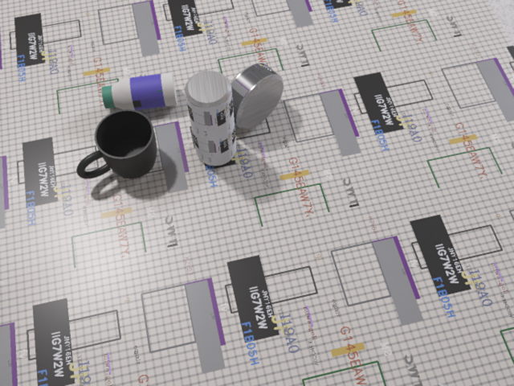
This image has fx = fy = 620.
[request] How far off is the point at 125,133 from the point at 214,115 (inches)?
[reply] 6
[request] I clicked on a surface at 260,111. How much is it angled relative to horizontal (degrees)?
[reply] 90
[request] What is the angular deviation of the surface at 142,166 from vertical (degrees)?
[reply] 6
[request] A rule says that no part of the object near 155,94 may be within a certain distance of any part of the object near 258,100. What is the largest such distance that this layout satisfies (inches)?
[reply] 3
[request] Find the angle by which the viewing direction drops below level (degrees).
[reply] 62
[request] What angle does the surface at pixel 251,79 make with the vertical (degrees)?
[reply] 85
